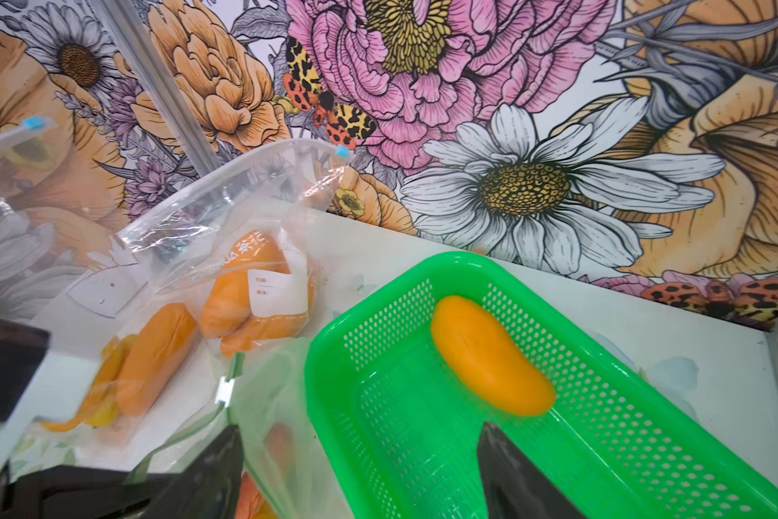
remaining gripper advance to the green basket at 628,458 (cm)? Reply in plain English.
In the gripper's forward direction, the gap from the tips to the green basket at 628,458 measures 11.5 centimeters.
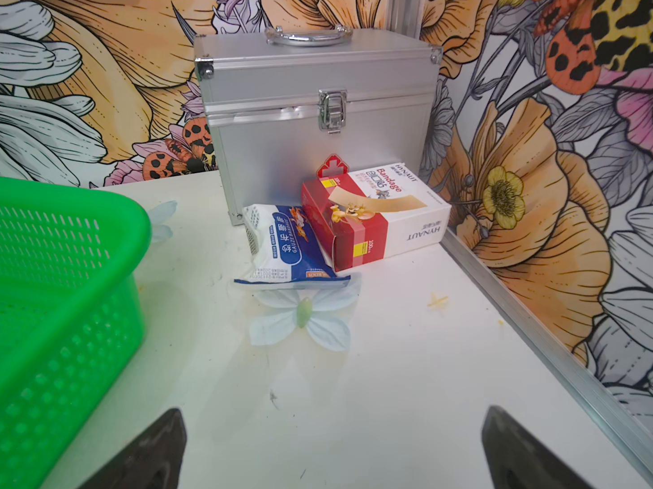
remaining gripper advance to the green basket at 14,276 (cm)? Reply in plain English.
In the gripper's forward direction, the gap from the tips to the green basket at 14,276 measures 16.9 centimeters.
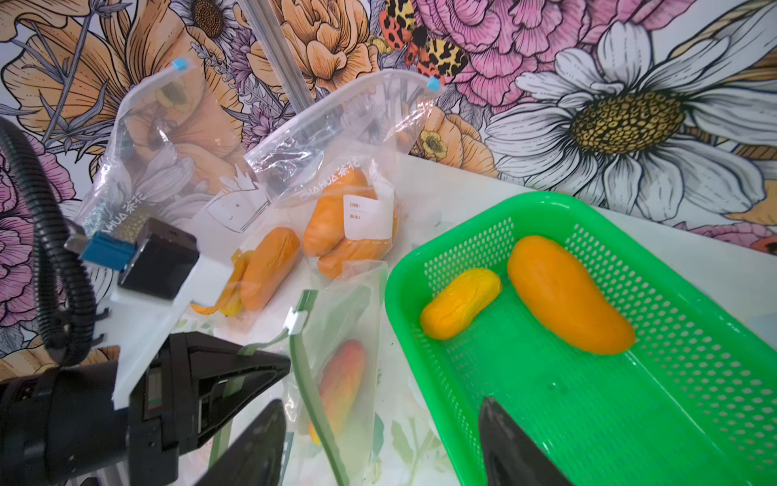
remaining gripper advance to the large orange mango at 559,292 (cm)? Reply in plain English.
In the gripper's forward direction, the gap from the tips to the large orange mango at 559,292 measures 19.4 centimeters.
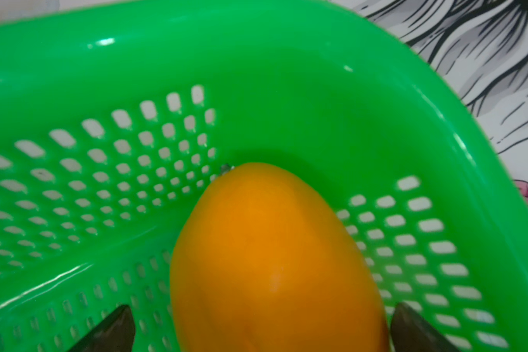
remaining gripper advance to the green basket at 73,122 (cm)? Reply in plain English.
In the gripper's forward direction, the gap from the tips to the green basket at 73,122 measures 0.7 centimeters.
